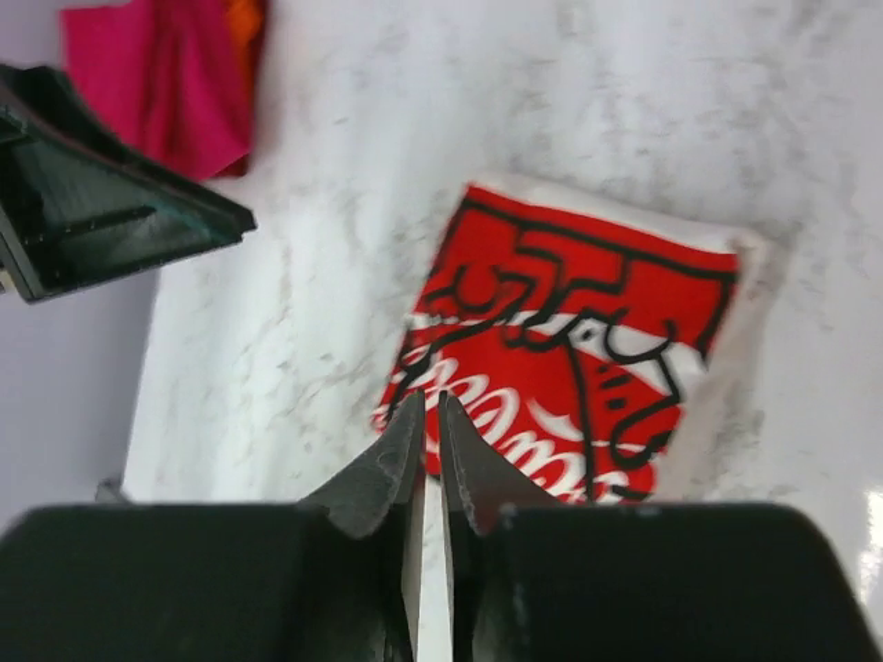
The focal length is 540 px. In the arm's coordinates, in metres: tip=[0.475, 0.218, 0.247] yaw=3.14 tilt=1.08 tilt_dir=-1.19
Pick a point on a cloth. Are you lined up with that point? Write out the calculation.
Cloth: pixel (581, 317)
Going straight down, the gripper lands at: (628, 393)
Gap right in the picture: about -0.025 m
Gap up in the picture: about 0.045 m
Picture right, in the arm's axes = (cos(yaw), sin(yaw)) = (cos(3.14), sin(3.14)) = (-1.000, 0.002)
Picture up, in the arm's axes = (-sin(yaw), cos(yaw)) = (-0.002, -1.000)
Move = gap right * picture right + gap up * picture up = -0.025 * (-1.000, 0.002) + 0.045 * (-0.002, -1.000) = (0.025, -0.045) m
Target = tip + move = (0.475, 0.218) + (0.025, -0.045) = (0.500, 0.173) m
Length of the move = sqrt(0.025^2 + (-0.045)^2) = 0.051 m
Lined up (within 0.02 m)? 0.051 >= 0.02, so no
